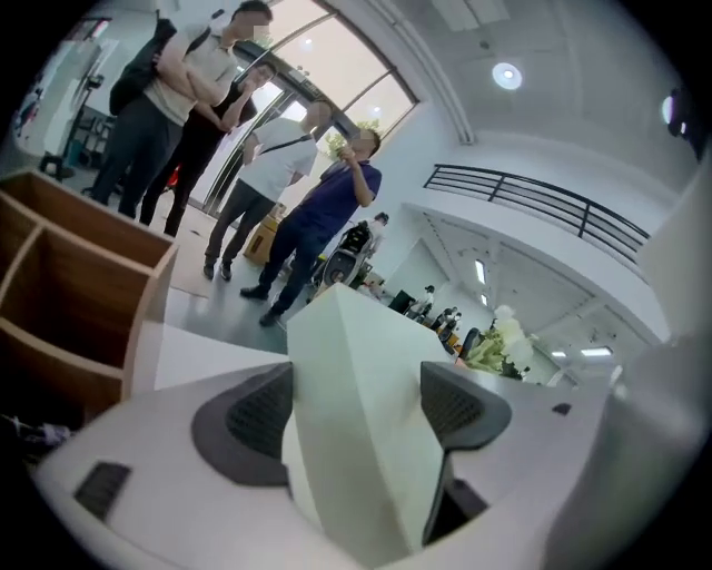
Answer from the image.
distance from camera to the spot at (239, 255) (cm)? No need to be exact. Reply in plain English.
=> 188 centimetres, roughly.
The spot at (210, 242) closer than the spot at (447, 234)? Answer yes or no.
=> Yes.
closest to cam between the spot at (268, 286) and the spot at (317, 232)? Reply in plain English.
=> The spot at (317, 232), it seems.
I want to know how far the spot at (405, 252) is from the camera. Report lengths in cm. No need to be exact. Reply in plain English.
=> I'd estimate 415 centimetres.
